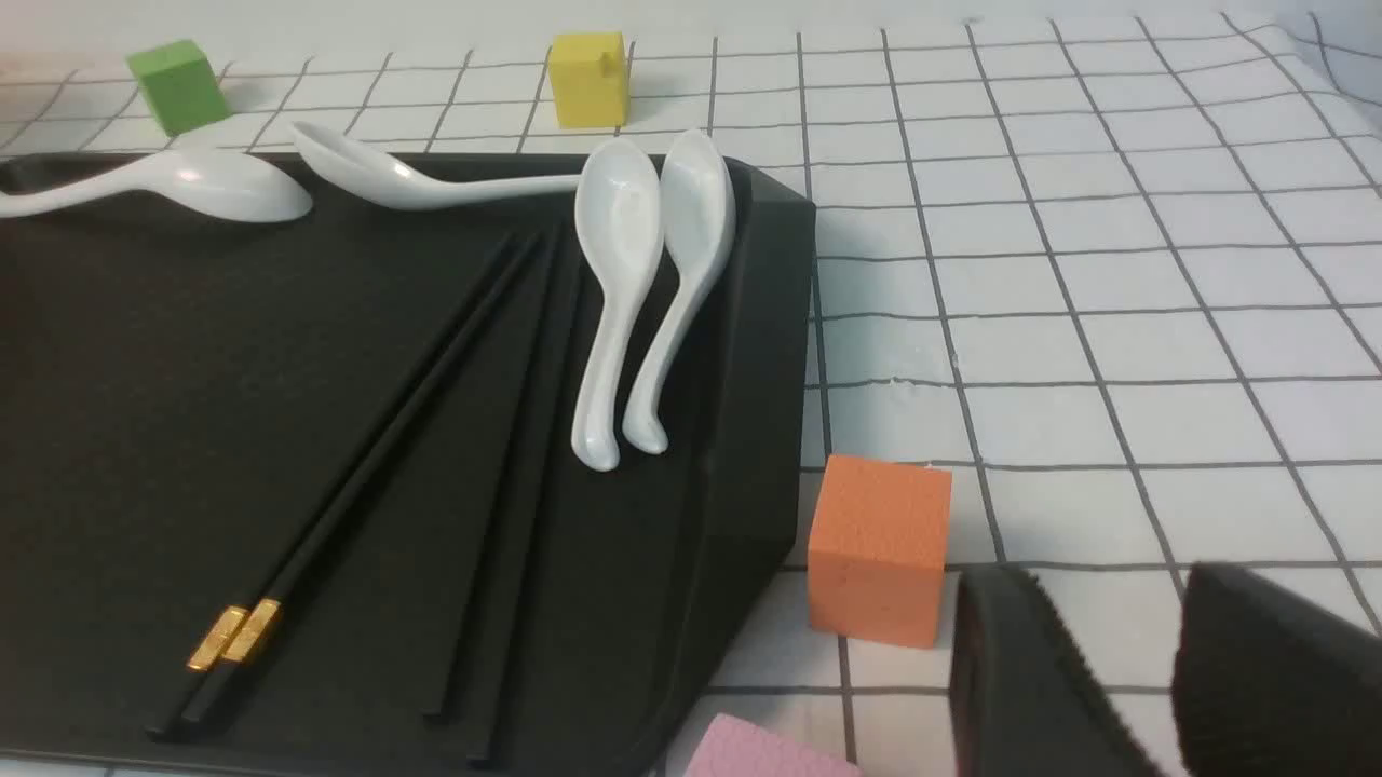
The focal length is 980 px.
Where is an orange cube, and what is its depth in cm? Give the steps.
Location: (876, 548)
Edge pixels: (866, 641), (888, 461)
Apparent span = sqrt((888 - 866)^2 + (641 - 461)^2) = 181 px
Actual span: about 4.8 cm
Distance from the camera = focal length * actual span / apparent span = 980 * 4.8 / 181 = 26.0 cm
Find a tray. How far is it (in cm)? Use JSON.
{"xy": [161, 379], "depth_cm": 36.1}
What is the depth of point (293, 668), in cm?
26.8
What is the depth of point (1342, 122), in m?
0.438
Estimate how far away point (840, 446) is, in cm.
31.5
